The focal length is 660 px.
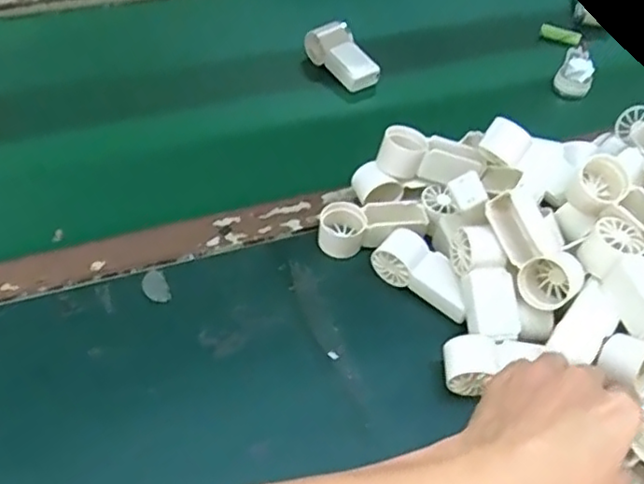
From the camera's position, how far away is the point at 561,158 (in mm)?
581

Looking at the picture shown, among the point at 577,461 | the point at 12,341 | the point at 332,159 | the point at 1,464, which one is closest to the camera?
the point at 577,461

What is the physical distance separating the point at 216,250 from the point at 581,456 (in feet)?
1.159

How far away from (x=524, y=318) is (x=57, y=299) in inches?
14.80

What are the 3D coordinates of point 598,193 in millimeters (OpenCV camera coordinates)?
(228, -40, 542)

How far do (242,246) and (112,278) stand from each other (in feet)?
0.375

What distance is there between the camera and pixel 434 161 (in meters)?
0.585

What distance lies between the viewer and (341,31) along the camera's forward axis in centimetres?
77.6

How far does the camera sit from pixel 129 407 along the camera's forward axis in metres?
0.491

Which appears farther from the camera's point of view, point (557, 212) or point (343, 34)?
point (343, 34)

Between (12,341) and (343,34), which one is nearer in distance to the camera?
(12,341)

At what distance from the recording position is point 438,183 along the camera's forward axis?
59.5 centimetres

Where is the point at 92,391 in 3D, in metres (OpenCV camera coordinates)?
(-0.172, 0.113, 0.493)

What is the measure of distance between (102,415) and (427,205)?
1.055ft

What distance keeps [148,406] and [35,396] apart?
0.084 meters

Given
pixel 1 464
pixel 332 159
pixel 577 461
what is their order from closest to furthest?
pixel 577 461, pixel 1 464, pixel 332 159

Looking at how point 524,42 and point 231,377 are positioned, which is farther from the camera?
point 524,42

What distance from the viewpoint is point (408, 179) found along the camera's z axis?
0.597 metres

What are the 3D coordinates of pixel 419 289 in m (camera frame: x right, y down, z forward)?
(0.081, 0.039, 0.548)

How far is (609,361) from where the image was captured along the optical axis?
45.7cm

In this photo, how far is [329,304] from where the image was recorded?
553mm

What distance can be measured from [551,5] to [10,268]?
745mm

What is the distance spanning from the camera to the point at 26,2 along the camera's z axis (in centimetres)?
84.5
